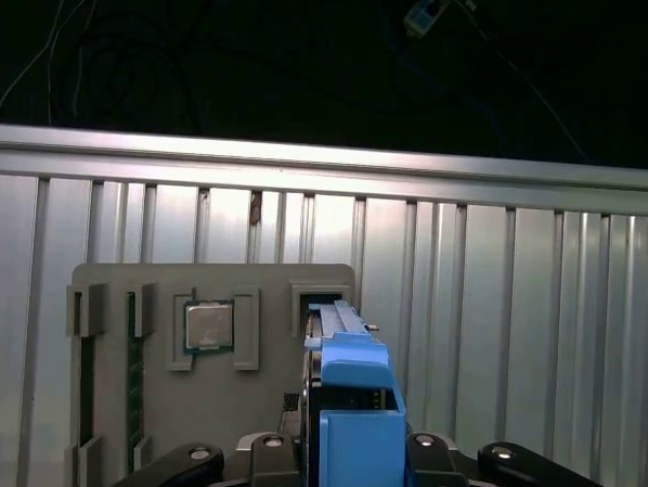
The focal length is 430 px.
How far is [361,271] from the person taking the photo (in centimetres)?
33.1

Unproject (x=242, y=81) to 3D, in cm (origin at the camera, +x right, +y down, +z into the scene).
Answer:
(-22.2, -43.7, 115.6)

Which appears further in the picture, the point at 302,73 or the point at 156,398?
the point at 302,73

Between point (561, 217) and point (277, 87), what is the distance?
0.96 m

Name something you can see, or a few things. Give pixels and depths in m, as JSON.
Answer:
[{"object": "square silver processor chip", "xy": [207, 327], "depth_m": 0.305}, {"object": "disk", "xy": [355, 414], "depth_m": 0.109}]

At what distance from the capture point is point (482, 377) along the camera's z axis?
0.34m

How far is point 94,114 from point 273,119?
478 millimetres

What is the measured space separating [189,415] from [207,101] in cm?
100.6

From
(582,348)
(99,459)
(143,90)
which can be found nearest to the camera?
(99,459)

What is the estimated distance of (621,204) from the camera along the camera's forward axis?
0.35 metres

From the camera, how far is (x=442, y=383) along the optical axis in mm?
333

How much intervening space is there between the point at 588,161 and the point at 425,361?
3.818ft

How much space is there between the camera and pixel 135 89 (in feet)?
3.74

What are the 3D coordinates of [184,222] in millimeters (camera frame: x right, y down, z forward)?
(-105, -16, 323)

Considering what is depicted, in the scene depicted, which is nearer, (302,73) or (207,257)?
(207,257)

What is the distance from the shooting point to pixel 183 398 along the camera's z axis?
1.014 ft

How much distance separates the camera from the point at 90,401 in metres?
0.30

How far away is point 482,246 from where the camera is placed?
1.112ft
